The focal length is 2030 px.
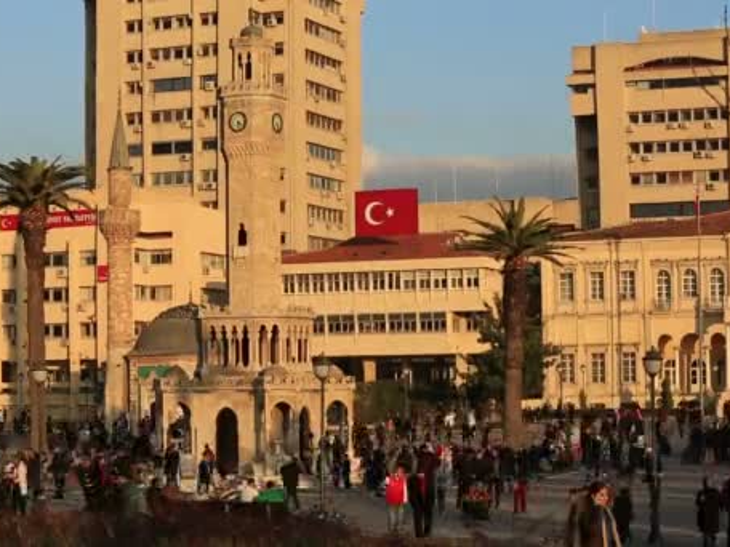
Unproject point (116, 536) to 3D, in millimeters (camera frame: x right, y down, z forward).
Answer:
(-3310, 3502, 26969)

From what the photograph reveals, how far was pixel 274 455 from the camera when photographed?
69961mm

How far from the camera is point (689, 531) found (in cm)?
3628

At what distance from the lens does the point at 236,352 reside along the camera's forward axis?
75.2m

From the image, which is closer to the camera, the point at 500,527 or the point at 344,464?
the point at 500,527

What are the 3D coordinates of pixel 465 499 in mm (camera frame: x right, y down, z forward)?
(1976, 4474, 40159)

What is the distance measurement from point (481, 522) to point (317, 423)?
3489cm

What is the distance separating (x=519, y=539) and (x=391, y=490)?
16.4 feet

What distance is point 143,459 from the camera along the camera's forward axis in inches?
2282

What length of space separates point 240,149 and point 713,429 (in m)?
28.2

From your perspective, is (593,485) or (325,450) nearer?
(593,485)

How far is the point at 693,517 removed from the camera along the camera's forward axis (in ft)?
128

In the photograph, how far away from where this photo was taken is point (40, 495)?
46644 millimetres

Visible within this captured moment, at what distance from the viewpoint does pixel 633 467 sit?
47505 millimetres

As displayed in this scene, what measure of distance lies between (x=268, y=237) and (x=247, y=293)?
8.50 ft

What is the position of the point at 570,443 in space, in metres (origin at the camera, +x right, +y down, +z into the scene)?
(5.84, 4.84, 57.81)

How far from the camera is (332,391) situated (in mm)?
74303

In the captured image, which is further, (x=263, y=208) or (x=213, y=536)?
(x=263, y=208)

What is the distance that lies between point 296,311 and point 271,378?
4.76 metres

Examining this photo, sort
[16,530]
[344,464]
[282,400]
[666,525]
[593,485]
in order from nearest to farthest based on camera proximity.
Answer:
[593,485] → [16,530] → [666,525] → [344,464] → [282,400]

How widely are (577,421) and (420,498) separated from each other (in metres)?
42.3

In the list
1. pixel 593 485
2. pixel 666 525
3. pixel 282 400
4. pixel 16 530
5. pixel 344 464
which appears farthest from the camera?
pixel 282 400

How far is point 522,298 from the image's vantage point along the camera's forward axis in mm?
65709
